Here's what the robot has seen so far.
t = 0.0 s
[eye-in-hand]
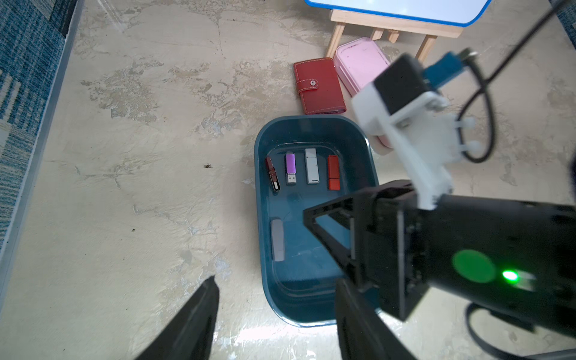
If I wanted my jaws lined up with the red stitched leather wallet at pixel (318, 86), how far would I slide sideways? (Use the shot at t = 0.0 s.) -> right 6.7 cm
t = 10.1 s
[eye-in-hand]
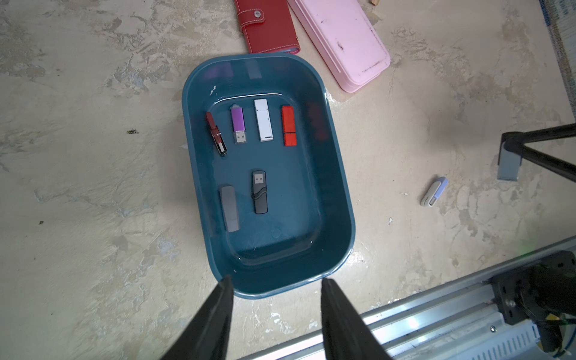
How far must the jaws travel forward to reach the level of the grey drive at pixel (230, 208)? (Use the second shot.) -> approx. 15.0 cm
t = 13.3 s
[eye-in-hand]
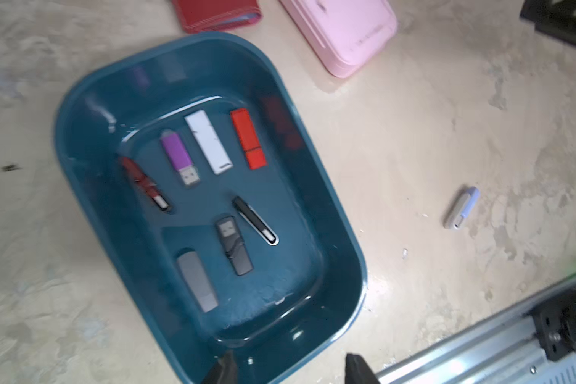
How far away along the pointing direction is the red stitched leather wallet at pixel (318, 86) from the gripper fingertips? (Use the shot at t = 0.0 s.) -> approx. 32.8 cm
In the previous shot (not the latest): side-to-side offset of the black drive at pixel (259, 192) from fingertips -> left 2.8 cm
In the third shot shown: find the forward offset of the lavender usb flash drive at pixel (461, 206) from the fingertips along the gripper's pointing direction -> approx. 22.2 cm
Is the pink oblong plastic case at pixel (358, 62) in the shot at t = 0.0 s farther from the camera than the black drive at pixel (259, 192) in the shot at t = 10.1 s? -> yes
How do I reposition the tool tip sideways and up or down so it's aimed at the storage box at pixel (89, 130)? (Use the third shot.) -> left 15.0 cm; up 6.0 cm
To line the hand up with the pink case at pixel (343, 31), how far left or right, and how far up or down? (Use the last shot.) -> right 4.8 cm; up 13.2 cm
